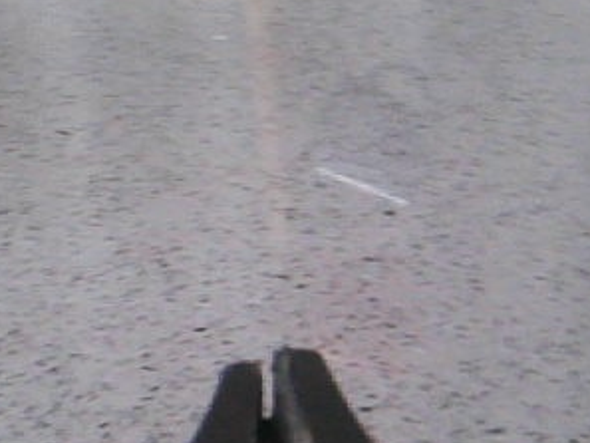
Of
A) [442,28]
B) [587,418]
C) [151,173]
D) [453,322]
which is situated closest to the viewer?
[587,418]

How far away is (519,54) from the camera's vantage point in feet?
1.273

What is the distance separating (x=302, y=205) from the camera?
29.9 cm

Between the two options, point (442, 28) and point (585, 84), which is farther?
point (442, 28)

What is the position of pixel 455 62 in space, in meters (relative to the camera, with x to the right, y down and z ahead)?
(0.063, -0.062, 0.383)

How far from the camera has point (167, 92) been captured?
0.370 metres

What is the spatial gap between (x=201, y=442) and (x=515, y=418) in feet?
0.470

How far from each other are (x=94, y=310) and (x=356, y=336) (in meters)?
0.069

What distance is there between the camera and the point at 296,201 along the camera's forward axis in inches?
11.85

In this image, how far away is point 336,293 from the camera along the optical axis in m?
0.262

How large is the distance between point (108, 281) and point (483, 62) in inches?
7.32

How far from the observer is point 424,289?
0.262 m

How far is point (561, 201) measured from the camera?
0.296 metres

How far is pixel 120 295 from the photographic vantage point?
264 millimetres

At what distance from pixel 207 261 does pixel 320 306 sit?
3.8cm

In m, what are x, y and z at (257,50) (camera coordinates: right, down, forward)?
(-0.016, -0.071, 0.402)

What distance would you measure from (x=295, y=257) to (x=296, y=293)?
16mm

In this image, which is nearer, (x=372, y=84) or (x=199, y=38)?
(x=372, y=84)

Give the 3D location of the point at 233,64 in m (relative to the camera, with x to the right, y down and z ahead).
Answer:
(-0.025, -0.063, 0.390)

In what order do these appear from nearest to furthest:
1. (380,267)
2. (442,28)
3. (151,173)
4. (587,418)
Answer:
1. (587,418)
2. (380,267)
3. (151,173)
4. (442,28)

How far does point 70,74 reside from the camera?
388 millimetres

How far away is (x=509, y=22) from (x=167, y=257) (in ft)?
0.691

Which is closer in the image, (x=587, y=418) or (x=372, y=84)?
(x=587, y=418)
